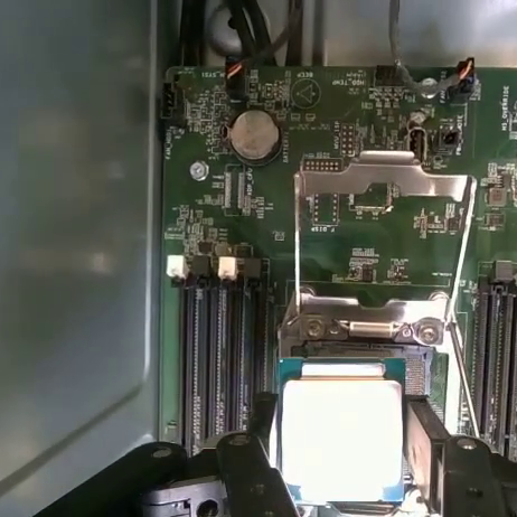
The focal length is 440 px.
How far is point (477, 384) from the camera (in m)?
0.182
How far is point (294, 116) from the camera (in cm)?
18.3
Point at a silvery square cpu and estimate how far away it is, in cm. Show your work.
Location: (340, 430)
Edges: (341, 362), (341, 500)
Size in the image = 500 - 362 = 138 px
Physical size ≈ 4.7 cm
Distance from the camera = focal length * physical size / size in the image = 440 * 4.7 / 138 = 15.0 cm
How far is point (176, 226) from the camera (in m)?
0.189
